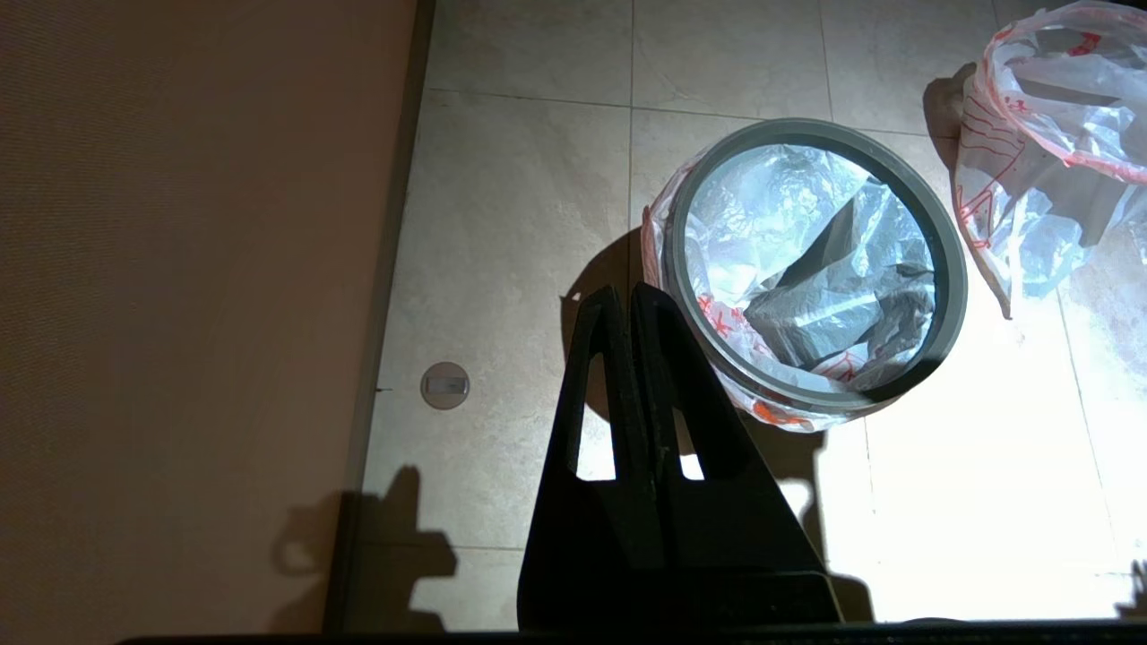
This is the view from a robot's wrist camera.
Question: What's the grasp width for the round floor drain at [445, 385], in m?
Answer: 0.059 metres.

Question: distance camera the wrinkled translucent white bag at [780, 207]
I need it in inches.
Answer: 21.2 inches.

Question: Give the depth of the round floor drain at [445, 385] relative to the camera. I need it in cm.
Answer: 70.2 centimetres.

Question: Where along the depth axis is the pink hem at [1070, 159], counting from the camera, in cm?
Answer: 69.9 centimetres.

